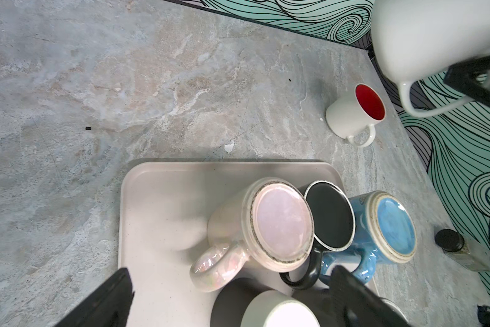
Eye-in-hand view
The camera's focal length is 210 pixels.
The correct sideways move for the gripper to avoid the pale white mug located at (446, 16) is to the left.
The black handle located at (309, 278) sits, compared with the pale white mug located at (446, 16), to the left in the photo.
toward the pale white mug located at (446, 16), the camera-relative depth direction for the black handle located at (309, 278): closer
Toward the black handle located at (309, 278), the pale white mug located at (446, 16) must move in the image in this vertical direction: down.
